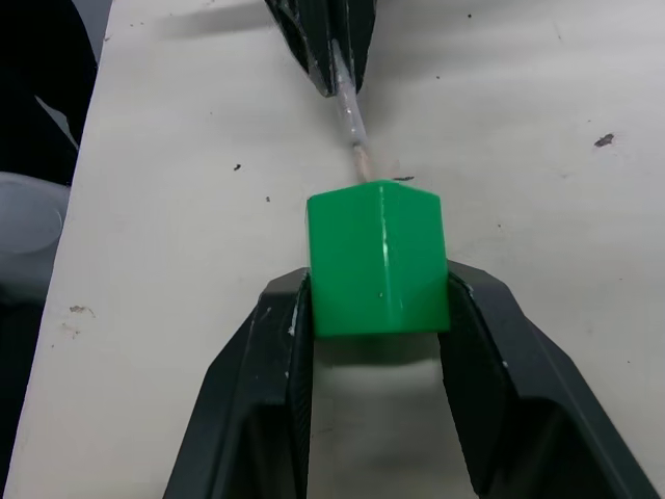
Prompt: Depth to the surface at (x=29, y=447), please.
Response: 0.089m

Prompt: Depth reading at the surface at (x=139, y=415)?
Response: 0.090m

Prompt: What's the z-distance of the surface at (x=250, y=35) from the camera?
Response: 0.144m

